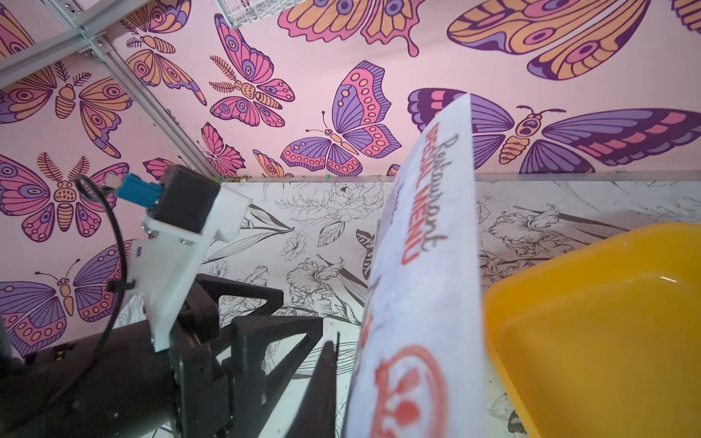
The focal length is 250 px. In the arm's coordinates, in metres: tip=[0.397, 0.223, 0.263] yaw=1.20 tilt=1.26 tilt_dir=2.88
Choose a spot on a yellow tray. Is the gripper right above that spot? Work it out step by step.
Yellow tray: pixel (592, 321)
Where the gripper would land: (419, 433)
Offset right in the image ≈ 0.202 m
Offset up in the image ≈ 0.082 m
Image right, in the arm's axes = (cos(yaw), sin(yaw)) = (cos(1.20), sin(1.20)) = (0.362, 0.932)
Image up, in the arm's axes = (-sin(yaw), cos(yaw)) = (-0.932, 0.362)
Move = offset right × image right + offset up × image up = 0.202 × (0.362, 0.932) + 0.082 × (-0.932, 0.362) = (-0.003, 0.218) m
Goal = tip + move = (0.397, 0.223) + (-0.003, 0.218) = (0.394, 0.441) m
Distance to move = √((-0.003)² + 0.218²) = 0.218 m
Lined up (within 0.02 m)? 0.218 ≥ 0.02, so no
